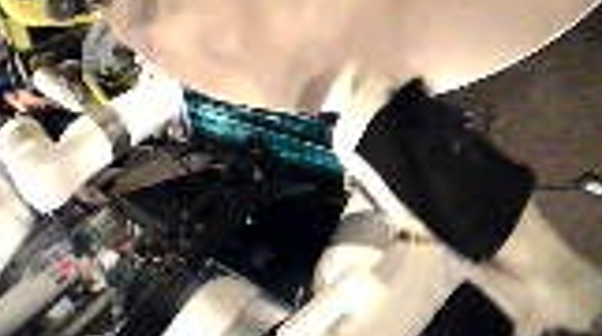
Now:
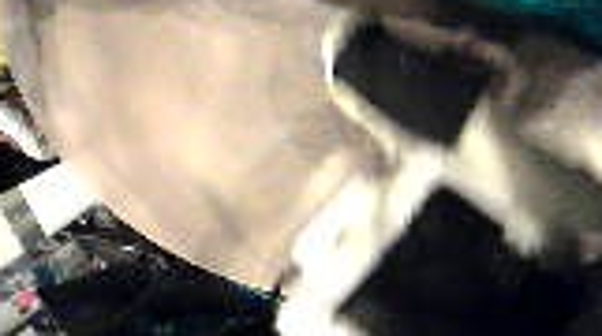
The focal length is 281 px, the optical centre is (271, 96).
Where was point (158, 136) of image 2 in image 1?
[278, 2]
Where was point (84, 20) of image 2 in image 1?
out of view
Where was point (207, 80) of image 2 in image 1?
out of view
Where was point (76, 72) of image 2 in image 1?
out of view
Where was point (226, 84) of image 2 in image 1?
out of view
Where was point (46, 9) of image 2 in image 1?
out of view
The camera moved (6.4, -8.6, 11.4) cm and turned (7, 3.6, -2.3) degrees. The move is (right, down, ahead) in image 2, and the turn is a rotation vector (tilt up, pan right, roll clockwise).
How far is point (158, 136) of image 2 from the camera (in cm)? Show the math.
Same point in image 1: (278, 2)
Lens distortion: small
Corrected for the turn = (278, 2) rotated by (-7, -3.6, 2.3) degrees = (263, 39)
Parallax in x = 263 - 158 = 105 px
Pixels from centre = 263 - 271 = -8 px
Depth = (focal length * move right - pixels from centre * move ahead) / parallax = (281 * 6.4 - (-8) * 11.4) / 105 = (1798.4 - (-91.2)) / 105 = 1889.6 / 105 = 18.0 cm
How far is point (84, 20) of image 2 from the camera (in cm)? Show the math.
Same point in image 1: out of view, so can't triangulate
Estimated depth ≈ 17.8 cm
